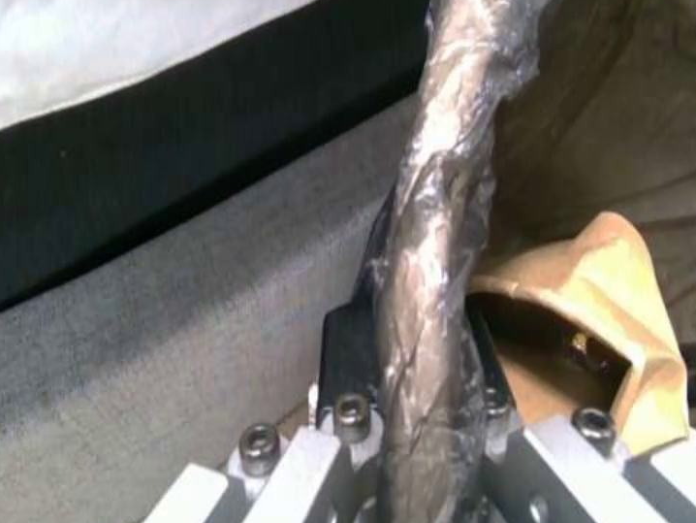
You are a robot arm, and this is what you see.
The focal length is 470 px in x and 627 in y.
Q: The spot at (378, 161) is how far from the camera? No need to be exact.
A: Depth: 0.41 m.
Q: Estimate depth: the spot at (642, 320). No need to be exact.
A: Approximately 0.16 m.
Q: Guess how far the spot at (109, 436) is from the lens. No need to be exact.
A: Somewhere near 0.35 m.
Q: Estimate the distance from the camera to the spot at (262, 408). No need to be exact.
A: 0.43 m.
Q: How far away from the viewer does the spot at (318, 184) sit? No need to be exact.
A: I'd say 0.39 m.
Q: If I'm looking through this camera, how far away is the spot at (107, 277)? No need to be exact.
A: Approximately 0.33 m.
